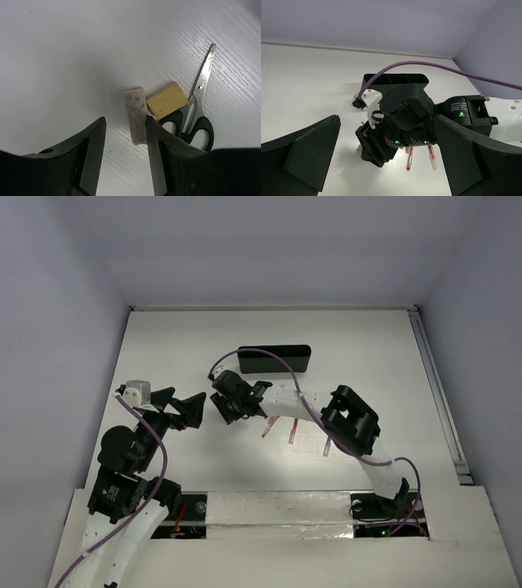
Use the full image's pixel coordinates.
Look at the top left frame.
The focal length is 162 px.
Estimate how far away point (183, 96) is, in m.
0.143
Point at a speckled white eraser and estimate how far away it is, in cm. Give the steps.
Pixel: (135, 115)
Edge pixels: (133, 88), (143, 143)
Span in the image = √((143 - 133)² + (143 - 88)²) = 56 px
Real span ≈ 5.5 cm
Distance from the camera = focal length · real span / span in the image = 162 · 5.5 / 56 = 15.9 cm
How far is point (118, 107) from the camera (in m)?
0.161
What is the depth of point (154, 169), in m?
0.102
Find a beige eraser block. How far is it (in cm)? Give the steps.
Pixel: (166, 99)
Edge pixels: (151, 109), (182, 91)
Span in the image = √((182 - 151)² + (109 - 91)²) = 36 px
Real span ≈ 3.2 cm
Distance from the camera = focal length · real span / span in the image = 162 · 3.2 / 36 = 14.4 cm
